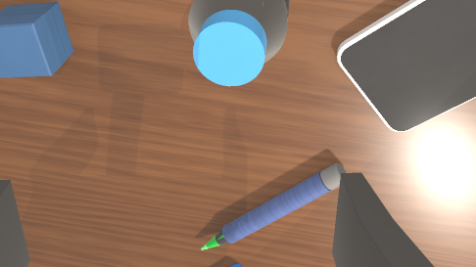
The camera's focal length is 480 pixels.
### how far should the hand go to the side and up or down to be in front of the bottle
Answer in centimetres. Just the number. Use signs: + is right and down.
[1.9, -1.8]

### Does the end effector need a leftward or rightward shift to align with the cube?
left

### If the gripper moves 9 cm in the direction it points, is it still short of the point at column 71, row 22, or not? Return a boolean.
true

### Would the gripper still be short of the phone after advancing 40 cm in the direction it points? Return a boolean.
false

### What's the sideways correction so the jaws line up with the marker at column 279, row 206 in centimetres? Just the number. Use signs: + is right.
5.3

